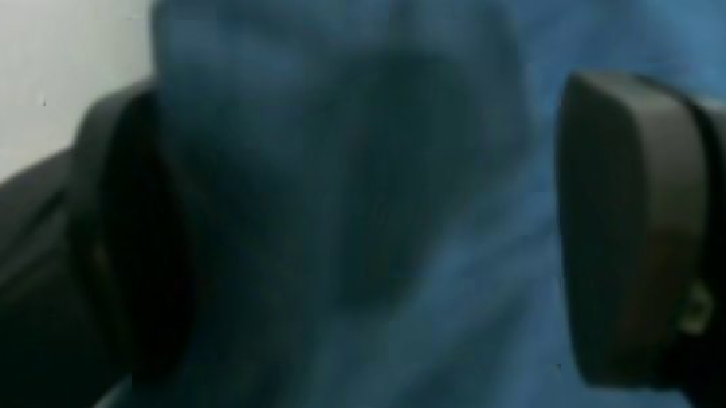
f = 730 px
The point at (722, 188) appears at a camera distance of 7.8 cm.
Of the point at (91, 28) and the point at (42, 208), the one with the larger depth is the point at (91, 28).
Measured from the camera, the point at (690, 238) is 7.9 cm away.
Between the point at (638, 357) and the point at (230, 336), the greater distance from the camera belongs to the point at (230, 336).
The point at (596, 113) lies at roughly 9.1 cm from the camera.
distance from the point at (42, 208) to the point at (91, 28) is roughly 4.5 cm
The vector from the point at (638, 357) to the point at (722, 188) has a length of 2.3 cm.
